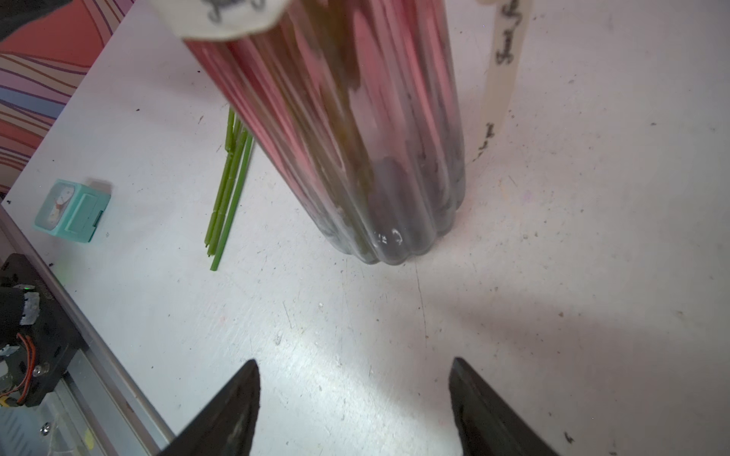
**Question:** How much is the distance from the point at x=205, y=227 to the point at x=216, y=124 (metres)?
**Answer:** approx. 0.116 metres

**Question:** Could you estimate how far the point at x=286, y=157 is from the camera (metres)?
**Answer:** approx. 0.097 metres

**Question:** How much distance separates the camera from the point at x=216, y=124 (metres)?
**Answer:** approx. 0.288 metres

